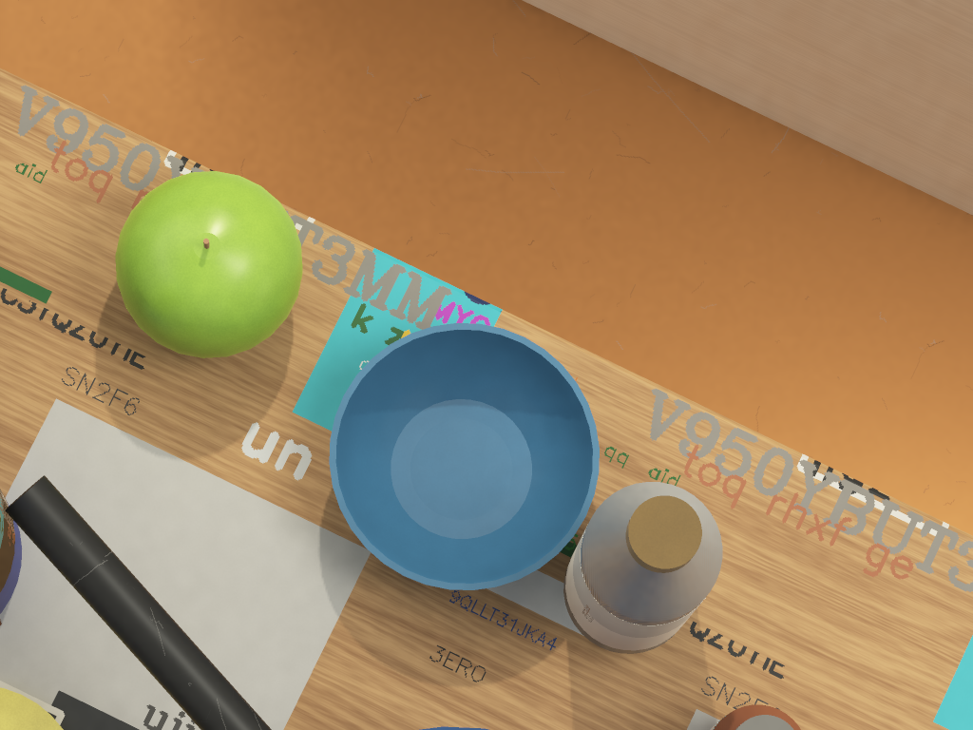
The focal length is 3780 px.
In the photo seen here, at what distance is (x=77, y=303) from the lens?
5.666 feet

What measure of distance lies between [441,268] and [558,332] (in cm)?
8.6

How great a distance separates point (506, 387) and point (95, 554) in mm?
237

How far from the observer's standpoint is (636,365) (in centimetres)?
242.2

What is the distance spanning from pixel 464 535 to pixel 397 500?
34mm

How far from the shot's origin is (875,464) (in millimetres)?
2417

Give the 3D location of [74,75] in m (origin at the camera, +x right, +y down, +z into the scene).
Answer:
(-0.266, -0.187, 2.441)

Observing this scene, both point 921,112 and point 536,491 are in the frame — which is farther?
point 921,112

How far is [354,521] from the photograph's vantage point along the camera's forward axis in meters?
1.673

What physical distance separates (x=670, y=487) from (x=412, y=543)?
16.2 centimetres

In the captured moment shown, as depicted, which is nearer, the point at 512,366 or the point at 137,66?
the point at 512,366

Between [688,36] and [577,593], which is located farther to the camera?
[688,36]

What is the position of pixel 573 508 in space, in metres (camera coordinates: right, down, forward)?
(0.039, 0.064, 1.690)

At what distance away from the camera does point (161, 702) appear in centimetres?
169.5

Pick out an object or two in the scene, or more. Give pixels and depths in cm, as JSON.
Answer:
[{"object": "bottle", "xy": [642, 566], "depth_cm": 154.0}]

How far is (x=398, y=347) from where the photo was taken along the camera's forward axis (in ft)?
5.534

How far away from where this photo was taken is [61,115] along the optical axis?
1743mm

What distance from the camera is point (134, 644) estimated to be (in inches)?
61.90
